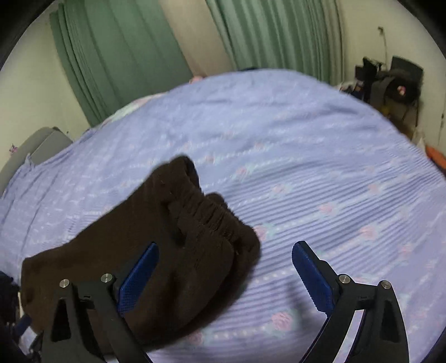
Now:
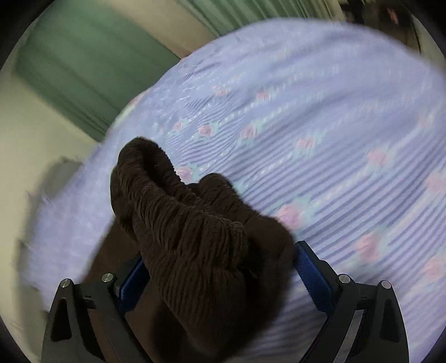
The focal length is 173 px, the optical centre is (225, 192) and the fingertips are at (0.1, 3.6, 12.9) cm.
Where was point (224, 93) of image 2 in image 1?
[231, 135]
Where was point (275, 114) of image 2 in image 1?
[264, 164]
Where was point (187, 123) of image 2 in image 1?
[195, 148]
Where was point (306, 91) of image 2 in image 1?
[291, 154]
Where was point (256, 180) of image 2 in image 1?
[240, 206]
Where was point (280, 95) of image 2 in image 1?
[272, 151]
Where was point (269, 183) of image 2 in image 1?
[248, 210]
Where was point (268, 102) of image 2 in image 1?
[261, 152]
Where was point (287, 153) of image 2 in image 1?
[265, 193]
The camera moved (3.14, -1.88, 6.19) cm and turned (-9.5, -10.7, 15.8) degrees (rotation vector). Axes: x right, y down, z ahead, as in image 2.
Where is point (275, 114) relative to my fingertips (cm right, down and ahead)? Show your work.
Same point in image 1: (264, 164)
Lens distortion: too large to triangulate
Estimated depth ≈ 16.5 cm
Right of the camera ≈ 5.3 cm
Down from the camera ≈ -8.3 cm
From the fingertips = (right, down, depth) - fingertips = (5.3, -8.3, 16.5) - (0.1, 3.6, 12.9) = (5.2, -11.9, 3.6) cm
Is that point where the fingertips would close? no
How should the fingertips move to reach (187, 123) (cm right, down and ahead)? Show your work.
Same point in image 1: (195, 148)
Lens distortion: too large to triangulate
Estimated depth ≈ 25.6 cm
Right of the camera ≈ -6.1 cm
Down from the camera ≈ -11.0 cm
From the fingertips = (right, down, depth) - fingertips = (-6.1, -11.0, 25.6) - (0.1, 3.6, 12.9) = (-6.2, -14.6, 12.7) cm
Is that point where the fingertips would close? no
